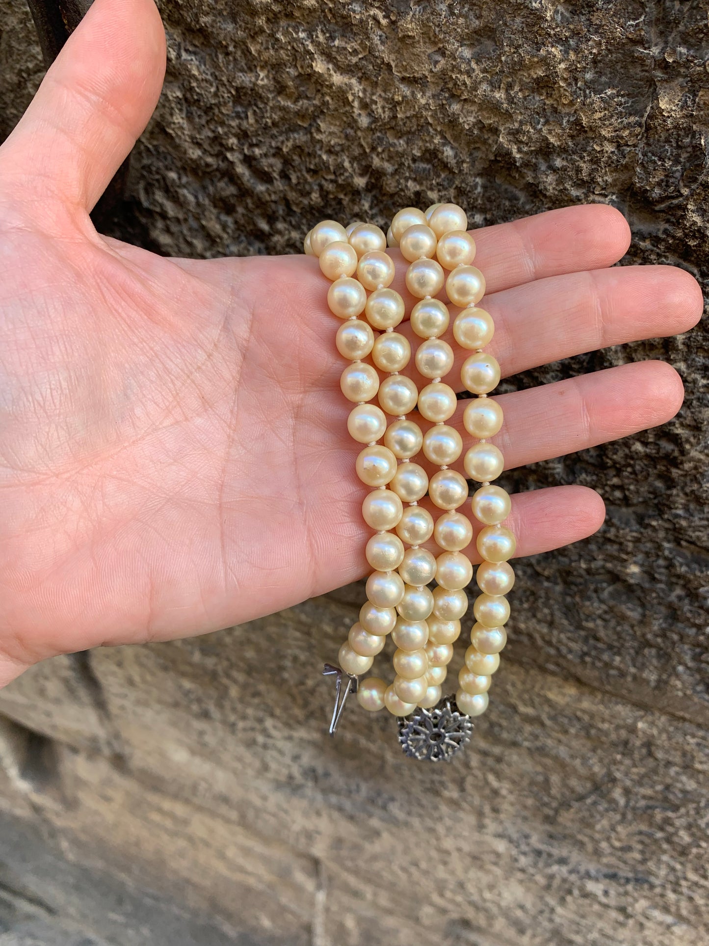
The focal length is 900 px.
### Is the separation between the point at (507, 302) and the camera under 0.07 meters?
no

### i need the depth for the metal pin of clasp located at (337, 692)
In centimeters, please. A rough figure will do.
around 19 centimeters

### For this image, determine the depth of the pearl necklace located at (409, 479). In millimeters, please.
around 179 millimeters

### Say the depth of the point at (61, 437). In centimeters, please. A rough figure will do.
around 17 centimeters

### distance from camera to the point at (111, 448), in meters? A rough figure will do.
around 0.17 meters

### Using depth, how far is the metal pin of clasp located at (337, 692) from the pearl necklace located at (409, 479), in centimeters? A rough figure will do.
around 5 centimeters

